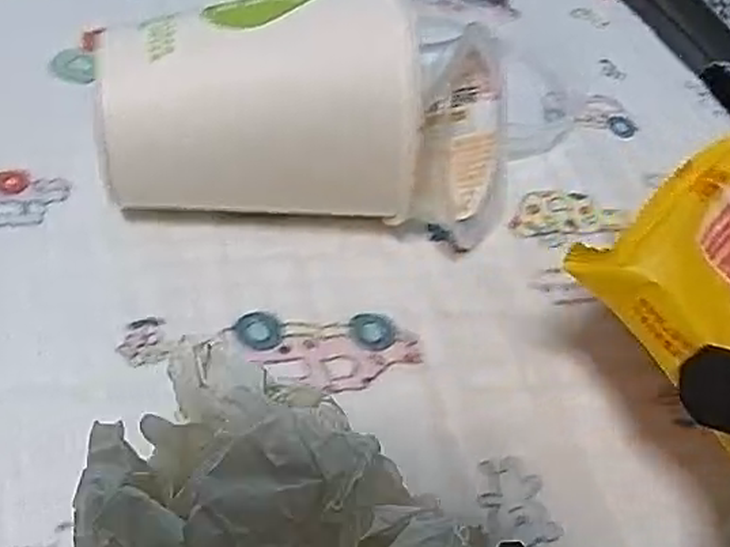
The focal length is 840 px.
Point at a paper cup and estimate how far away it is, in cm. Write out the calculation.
Position in the image: (283, 98)
Opposite edges: (97, 98), (419, 98)
Span in pixels = 419 - 97 = 322 px
Actual span ~ 8.2 cm
Distance = focal length * actual span / span in pixels = 840 * 8.2 / 322 = 21.4 cm
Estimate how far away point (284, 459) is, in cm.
10.2
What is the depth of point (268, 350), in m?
0.220
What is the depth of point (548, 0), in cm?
37.9
